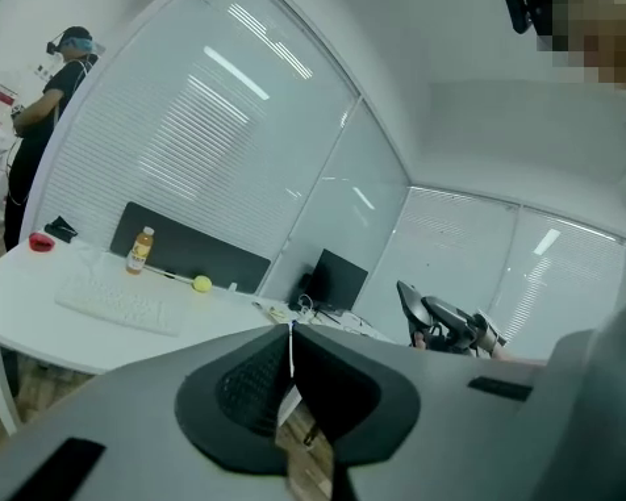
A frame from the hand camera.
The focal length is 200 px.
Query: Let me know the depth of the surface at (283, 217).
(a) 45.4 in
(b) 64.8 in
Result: a
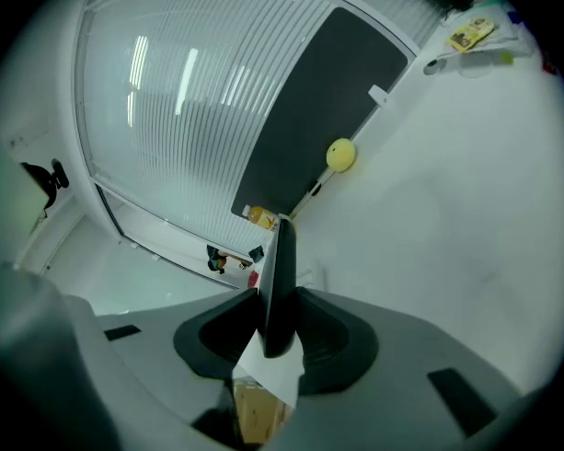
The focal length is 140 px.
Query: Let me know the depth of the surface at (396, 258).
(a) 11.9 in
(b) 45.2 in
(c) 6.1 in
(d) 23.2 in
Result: c
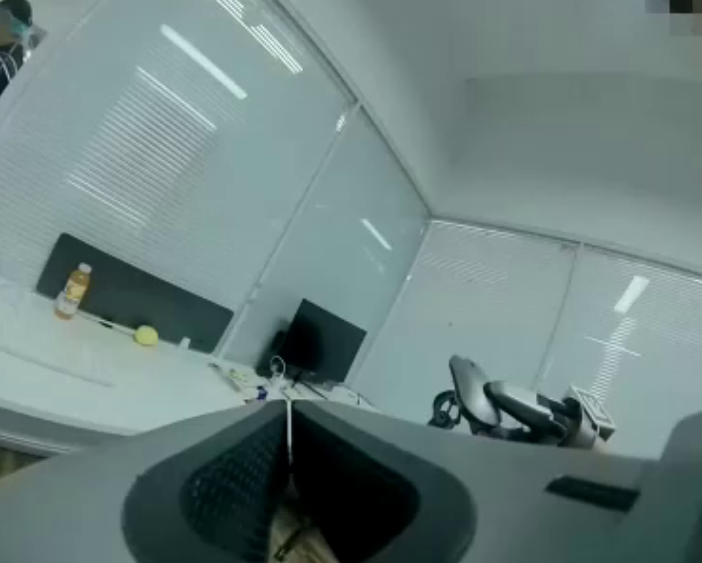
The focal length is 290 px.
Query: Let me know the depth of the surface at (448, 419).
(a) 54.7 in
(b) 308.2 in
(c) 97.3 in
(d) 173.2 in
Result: a
